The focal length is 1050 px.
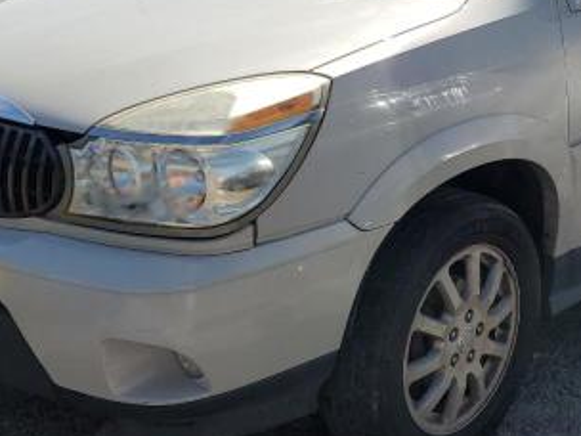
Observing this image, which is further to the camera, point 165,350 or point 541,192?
point 541,192

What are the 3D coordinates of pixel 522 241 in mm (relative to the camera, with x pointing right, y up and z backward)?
(632, -66, -2830)

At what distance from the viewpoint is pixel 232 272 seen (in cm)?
224

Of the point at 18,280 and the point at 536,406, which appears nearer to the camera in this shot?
the point at 18,280

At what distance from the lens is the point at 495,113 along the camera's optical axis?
2659mm

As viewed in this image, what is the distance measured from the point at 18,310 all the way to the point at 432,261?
3.16ft

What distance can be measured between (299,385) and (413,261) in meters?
0.40

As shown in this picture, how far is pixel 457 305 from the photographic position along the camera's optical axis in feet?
8.94

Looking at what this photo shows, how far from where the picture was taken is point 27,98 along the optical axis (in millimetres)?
2458

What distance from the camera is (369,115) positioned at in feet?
7.83

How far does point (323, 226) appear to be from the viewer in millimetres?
2345

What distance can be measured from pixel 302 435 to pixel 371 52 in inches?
46.6

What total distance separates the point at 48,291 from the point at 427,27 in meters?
1.10

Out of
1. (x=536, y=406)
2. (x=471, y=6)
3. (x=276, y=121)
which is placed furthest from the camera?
(x=536, y=406)

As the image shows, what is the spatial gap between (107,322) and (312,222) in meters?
0.48

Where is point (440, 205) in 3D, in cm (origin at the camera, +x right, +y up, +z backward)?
(38, 3, -263)

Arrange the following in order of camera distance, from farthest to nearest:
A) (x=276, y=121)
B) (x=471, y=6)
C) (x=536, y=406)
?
(x=536, y=406) → (x=471, y=6) → (x=276, y=121)

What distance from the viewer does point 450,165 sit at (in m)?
2.54

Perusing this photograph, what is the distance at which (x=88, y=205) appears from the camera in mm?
2321

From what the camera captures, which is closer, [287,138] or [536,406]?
[287,138]

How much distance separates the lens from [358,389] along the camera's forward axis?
2550 millimetres

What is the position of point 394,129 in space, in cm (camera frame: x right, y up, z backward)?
(24, 21, -243)

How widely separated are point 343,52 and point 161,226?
0.60 metres
